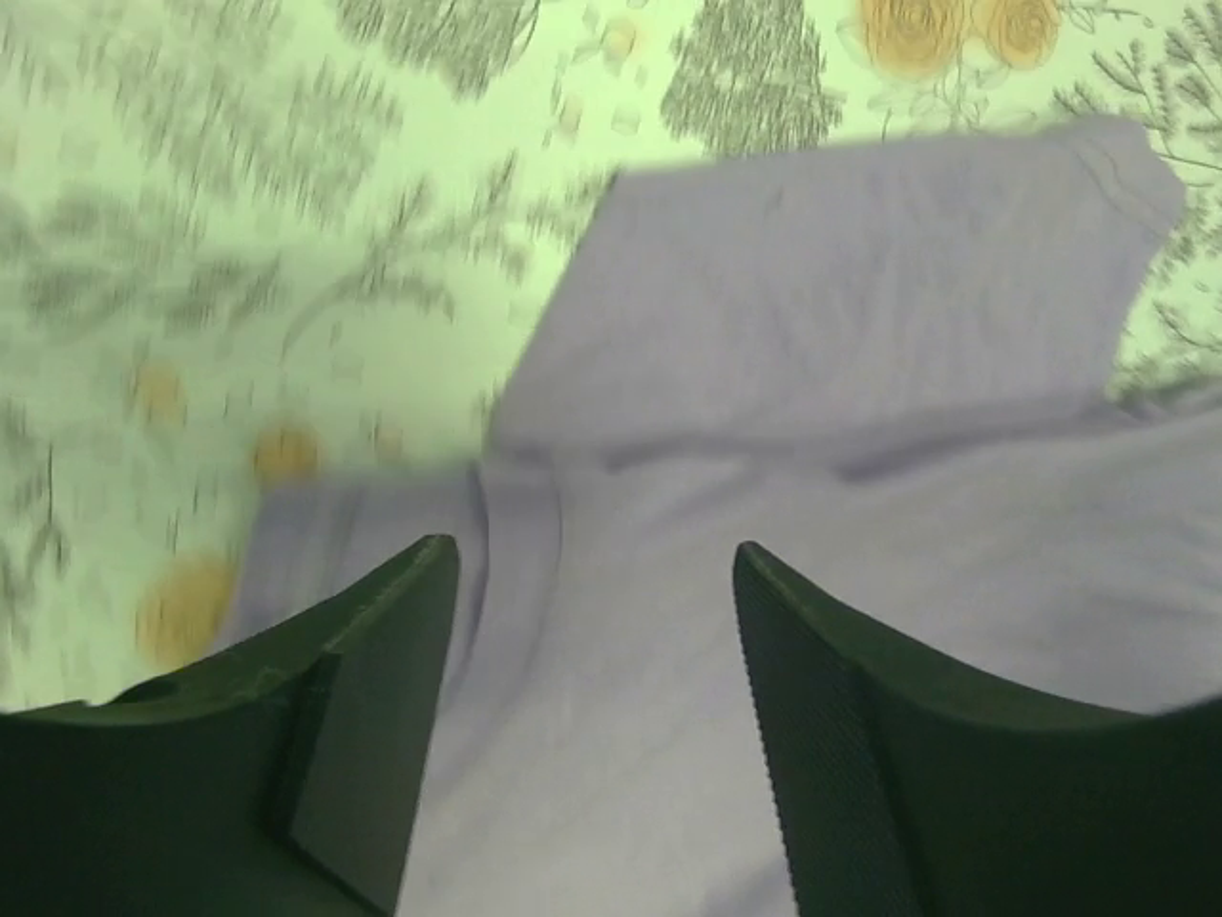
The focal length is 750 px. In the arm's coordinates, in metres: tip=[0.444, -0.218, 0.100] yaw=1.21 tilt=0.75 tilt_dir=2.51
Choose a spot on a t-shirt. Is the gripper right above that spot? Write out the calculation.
T-shirt: pixel (833, 358)
Where the gripper would land: (523, 480)
Offset right in the picture ≈ 0.104 m
Offset up in the picture ≈ 0.038 m
Picture right, in the arm's axes = (cos(yaw), sin(yaw)) = (cos(1.21), sin(1.21)) = (0.353, 0.936)
Picture up, in the arm's axes = (-sin(yaw), cos(yaw)) = (-0.936, 0.353)
Move = offset right × picture right + offset up × picture up = 0.104 × (0.353, 0.936) + 0.038 × (-0.936, 0.353) = (0.001, 0.111) m
Target = tip + move = (0.444, -0.218) + (0.001, 0.111) = (0.445, -0.107) m
Length of the move = √(0.001² + 0.111²) = 0.111 m
Lined up (within 0.02 m)? 0.111 ≥ 0.02, so no
